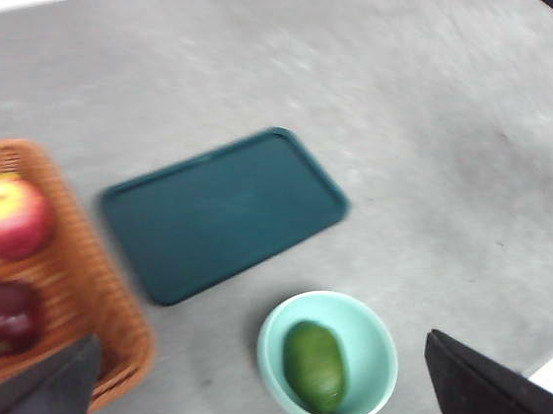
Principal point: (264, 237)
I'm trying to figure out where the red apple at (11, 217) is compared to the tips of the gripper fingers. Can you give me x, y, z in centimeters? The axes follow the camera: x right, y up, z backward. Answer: (-22.9, 4.7, -28.2)
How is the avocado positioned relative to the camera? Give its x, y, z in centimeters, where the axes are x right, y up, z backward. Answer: (4.3, -11.0, -40.0)
